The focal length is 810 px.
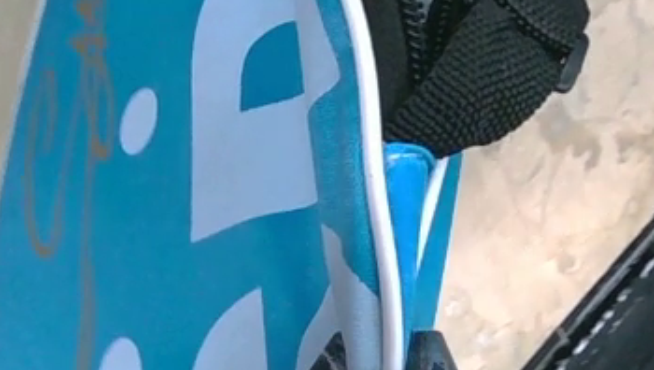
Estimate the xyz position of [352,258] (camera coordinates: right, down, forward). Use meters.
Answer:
(0.004, 0.011, 0.118)

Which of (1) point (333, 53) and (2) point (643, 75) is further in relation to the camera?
(2) point (643, 75)

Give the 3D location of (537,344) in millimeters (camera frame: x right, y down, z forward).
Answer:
(113, 85, 416)

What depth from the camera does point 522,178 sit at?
41.8 cm

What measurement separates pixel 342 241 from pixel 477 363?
29.9 centimetres

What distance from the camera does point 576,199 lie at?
0.434 m

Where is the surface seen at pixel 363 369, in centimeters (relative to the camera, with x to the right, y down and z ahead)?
(0.5, 2.6, 11.2)

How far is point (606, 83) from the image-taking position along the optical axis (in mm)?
447

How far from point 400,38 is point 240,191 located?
57mm

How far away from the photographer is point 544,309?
420mm

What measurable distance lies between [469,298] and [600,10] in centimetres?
18.6

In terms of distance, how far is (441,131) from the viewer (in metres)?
0.122

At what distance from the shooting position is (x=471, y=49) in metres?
0.122

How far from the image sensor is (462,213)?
15.74 inches

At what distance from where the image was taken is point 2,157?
31.7cm

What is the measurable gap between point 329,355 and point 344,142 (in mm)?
35

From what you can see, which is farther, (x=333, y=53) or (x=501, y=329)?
(x=501, y=329)

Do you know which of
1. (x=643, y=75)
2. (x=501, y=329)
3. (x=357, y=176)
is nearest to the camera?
(x=357, y=176)

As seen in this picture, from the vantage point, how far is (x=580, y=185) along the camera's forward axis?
43.5 centimetres

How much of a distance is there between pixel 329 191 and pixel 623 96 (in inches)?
14.71

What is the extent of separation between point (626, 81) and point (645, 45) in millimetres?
28

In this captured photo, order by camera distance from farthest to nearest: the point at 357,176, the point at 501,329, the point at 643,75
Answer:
the point at 643,75 → the point at 501,329 → the point at 357,176
